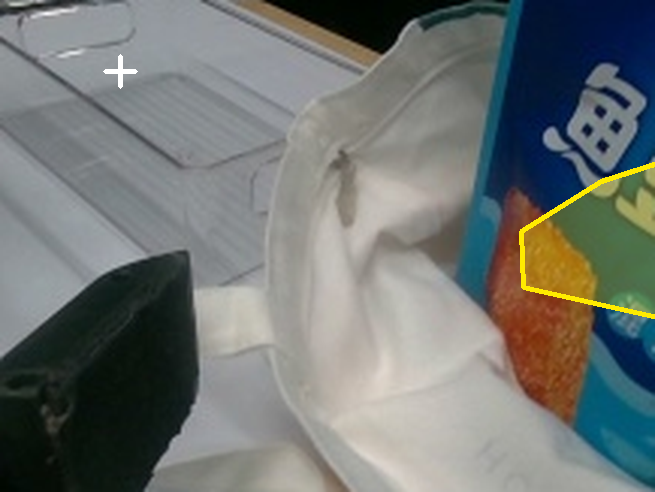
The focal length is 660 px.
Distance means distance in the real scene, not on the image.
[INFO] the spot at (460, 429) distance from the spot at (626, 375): 6 cm
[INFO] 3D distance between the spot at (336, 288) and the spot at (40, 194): 24 cm
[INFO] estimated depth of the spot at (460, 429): 20 cm
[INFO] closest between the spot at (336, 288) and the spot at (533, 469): the spot at (533, 469)
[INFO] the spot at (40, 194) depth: 42 cm
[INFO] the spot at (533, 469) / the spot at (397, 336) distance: 8 cm
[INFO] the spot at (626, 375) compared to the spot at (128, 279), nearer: the spot at (128, 279)
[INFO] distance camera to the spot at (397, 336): 26 cm
